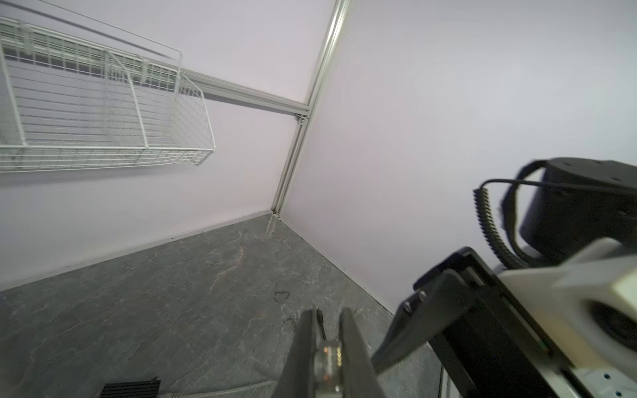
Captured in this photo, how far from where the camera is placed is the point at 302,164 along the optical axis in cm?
87.4

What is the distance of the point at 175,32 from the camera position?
414mm

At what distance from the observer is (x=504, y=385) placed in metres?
0.13

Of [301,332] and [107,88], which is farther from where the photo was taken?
[107,88]

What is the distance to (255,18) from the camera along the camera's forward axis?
52.2cm

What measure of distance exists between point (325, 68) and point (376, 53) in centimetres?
17.0

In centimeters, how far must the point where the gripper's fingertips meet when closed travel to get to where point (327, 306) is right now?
56.5

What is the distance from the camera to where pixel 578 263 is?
94mm

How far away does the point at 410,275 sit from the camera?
2.354 ft

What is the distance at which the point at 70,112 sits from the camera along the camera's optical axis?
1.177ft

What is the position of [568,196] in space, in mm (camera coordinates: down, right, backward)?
(1, 162, -147)

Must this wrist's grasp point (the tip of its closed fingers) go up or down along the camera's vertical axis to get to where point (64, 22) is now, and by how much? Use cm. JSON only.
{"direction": "up", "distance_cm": 27.4}

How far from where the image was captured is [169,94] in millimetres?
447

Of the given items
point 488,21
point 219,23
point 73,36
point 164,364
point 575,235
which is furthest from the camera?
point 488,21

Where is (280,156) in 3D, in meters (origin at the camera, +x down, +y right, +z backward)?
(-0.139, -0.158, -0.845)

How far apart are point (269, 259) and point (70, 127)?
0.49 meters

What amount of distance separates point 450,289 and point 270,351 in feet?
1.45

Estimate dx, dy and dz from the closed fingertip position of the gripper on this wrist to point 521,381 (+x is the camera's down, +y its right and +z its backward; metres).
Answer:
(0.044, 0.109, -0.028)

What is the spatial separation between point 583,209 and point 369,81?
661mm

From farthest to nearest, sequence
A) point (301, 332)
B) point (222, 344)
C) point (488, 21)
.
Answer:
1. point (488, 21)
2. point (222, 344)
3. point (301, 332)

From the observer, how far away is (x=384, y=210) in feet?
2.40

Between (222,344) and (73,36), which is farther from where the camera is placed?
(222,344)

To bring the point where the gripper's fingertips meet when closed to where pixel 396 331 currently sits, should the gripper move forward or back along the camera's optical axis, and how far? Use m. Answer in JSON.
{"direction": "forward", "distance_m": 0.061}

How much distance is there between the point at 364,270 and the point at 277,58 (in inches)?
26.91

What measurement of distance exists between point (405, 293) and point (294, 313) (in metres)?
0.38

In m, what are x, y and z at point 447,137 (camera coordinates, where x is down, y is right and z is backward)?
(-0.150, 0.343, -0.619)

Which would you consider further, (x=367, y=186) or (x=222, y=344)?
(x=367, y=186)
